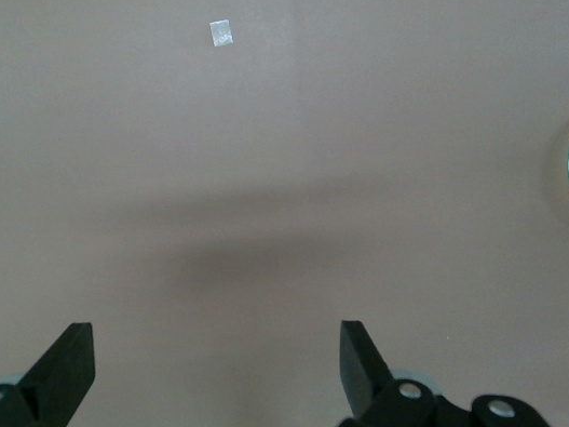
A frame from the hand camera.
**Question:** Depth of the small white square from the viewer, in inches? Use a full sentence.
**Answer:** The camera sees the small white square at a depth of 20.6 inches.

